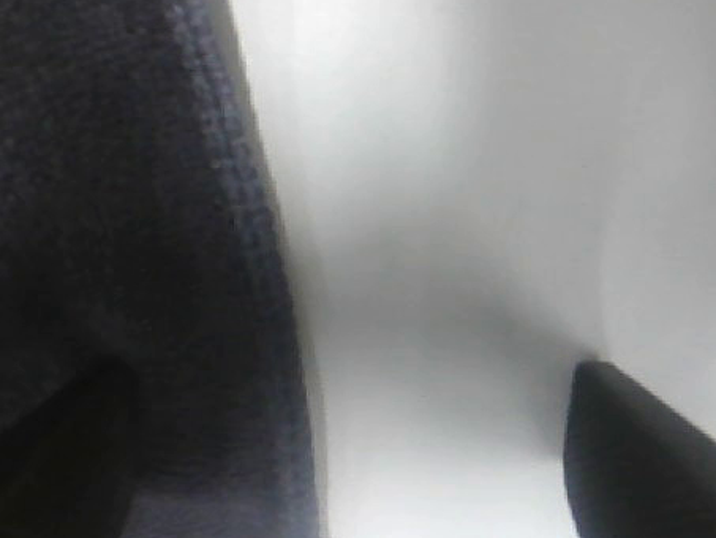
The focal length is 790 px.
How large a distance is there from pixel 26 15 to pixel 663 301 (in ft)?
0.34

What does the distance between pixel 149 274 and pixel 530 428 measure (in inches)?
2.75

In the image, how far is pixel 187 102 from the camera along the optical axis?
107mm

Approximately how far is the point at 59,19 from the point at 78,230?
0.03 meters

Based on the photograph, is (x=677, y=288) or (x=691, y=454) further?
(x=677, y=288)

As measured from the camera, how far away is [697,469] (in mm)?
89

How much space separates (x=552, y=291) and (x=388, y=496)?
48 mm

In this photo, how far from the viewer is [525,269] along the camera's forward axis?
0.12 meters

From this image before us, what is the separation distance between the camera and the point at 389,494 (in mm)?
145

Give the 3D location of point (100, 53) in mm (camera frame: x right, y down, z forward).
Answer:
(-34, -28, 103)

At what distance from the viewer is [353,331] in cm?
12.8

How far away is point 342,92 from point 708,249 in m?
0.06

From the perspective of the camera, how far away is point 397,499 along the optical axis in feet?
0.48

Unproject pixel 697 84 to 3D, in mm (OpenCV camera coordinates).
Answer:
(48, -26, 112)

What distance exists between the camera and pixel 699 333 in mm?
132

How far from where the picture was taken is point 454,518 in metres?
0.15

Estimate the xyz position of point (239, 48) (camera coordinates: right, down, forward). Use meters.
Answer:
(-0.016, -0.030, 0.106)

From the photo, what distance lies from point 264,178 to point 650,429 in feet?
0.20

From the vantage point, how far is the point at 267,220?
11.6 centimetres

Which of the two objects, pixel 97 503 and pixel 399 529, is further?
pixel 399 529
